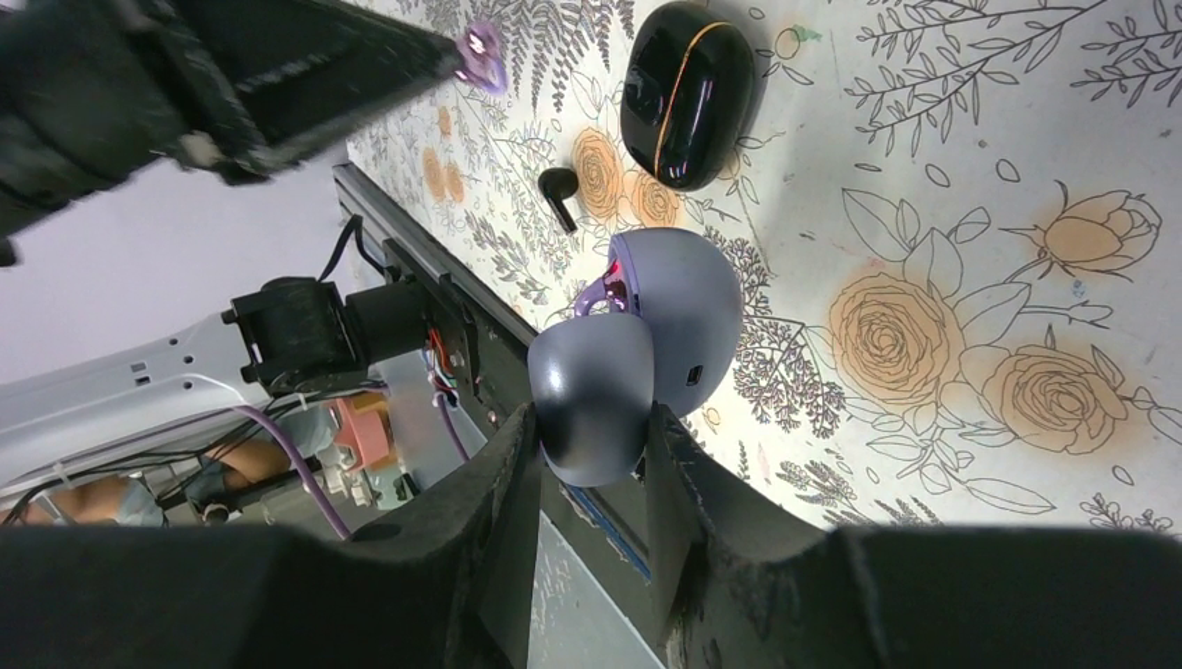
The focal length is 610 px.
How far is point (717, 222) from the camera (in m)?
0.213
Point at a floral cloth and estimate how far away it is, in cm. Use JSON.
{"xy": [937, 209], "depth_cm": 14.8}
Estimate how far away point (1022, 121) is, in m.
0.127
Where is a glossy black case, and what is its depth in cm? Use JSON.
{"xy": [692, 63], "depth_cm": 17.1}
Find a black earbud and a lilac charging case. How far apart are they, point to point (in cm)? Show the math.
Black earbud: at (555, 180), depth ≈ 27.5 cm
Lilac charging case: at (671, 282), depth ≈ 12.7 cm
Difference across the image ≈ 7.0 cm
Depth difference = 27.5 − 12.7 = 14.8 cm
Total distance = √(difference across the image² + depth difference²) = √(7.0² + 14.8²) = 16.4 cm
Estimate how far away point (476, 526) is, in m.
0.075
